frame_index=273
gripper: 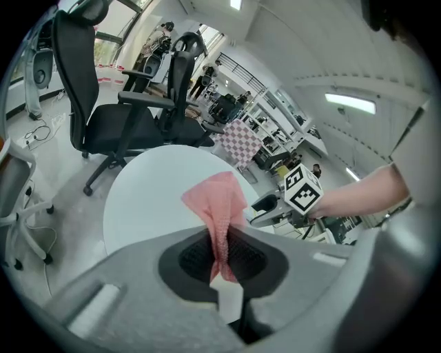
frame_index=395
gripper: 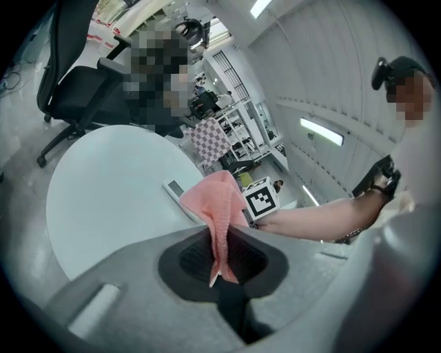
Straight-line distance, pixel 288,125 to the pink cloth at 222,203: 4.43 meters.
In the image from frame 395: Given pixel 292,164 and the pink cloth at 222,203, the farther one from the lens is pixel 292,164.
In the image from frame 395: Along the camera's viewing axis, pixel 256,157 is 4.00 meters out.
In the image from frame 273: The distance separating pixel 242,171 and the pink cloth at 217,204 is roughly 2.33 meters.
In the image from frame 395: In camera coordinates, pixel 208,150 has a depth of 1.84 meters.
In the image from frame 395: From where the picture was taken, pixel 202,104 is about 2.81 meters away.
